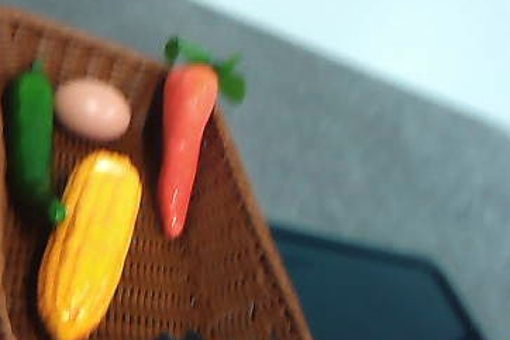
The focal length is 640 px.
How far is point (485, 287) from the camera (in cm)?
69.0
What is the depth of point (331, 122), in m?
0.79
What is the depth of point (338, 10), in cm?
89.8
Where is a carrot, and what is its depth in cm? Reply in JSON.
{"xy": [193, 82], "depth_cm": 48.7}
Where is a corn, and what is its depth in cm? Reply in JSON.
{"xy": [88, 247], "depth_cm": 34.8}
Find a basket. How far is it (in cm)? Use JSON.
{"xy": [216, 282], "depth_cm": 42.6}
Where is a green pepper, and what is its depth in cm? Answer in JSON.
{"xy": [31, 96], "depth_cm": 43.7}
